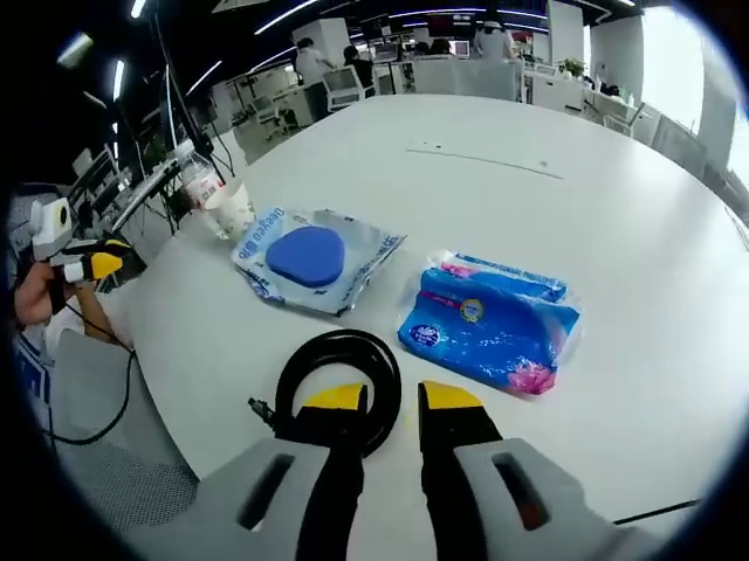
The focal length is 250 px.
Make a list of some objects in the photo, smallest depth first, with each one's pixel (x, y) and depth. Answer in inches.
blue white plastic packet: [492, 324], 6.8 in
coiled black cable: [363, 351], 7.4 in
blue white plastic packet: [369, 247], 10.1 in
blue sponge: [307, 256], 10.3 in
white paper cup: [231, 207], 10.4 in
clear plastic bottle: [201, 181], 10.4 in
white office chair: [343, 87], 88.3 in
white office chair: [266, 111], 137.3 in

